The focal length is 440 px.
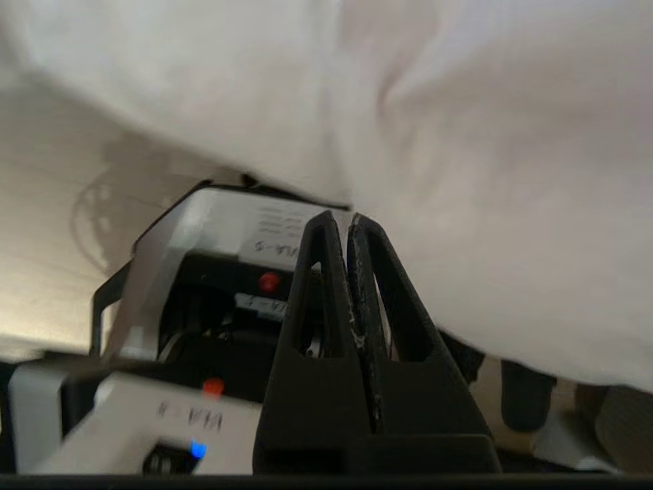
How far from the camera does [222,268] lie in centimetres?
66.5

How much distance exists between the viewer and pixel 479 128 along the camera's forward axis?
0.621 ft

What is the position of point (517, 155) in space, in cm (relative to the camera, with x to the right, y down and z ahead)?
(8.3, -3.9, 19.3)

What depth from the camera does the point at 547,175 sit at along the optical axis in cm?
19.7

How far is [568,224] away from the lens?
210mm

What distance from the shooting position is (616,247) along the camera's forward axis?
214 millimetres

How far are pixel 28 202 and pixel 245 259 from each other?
60.7 cm

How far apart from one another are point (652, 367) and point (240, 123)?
0.296 m

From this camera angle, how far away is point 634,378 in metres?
0.286

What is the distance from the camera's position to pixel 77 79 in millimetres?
279

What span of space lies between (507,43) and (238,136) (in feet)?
0.521

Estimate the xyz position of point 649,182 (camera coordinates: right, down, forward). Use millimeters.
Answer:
(139, -27, 191)

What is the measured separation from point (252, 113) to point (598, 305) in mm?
220

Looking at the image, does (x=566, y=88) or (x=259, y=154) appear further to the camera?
(x=259, y=154)

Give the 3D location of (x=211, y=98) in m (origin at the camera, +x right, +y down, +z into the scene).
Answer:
(-0.066, -0.084, 0.252)

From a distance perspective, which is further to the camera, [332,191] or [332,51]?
[332,191]

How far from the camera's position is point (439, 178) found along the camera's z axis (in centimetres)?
20.8

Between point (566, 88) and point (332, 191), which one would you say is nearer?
point (566, 88)

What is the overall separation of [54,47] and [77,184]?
74.1 cm

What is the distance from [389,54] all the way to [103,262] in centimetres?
90.3

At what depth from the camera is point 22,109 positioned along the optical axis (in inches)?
36.35
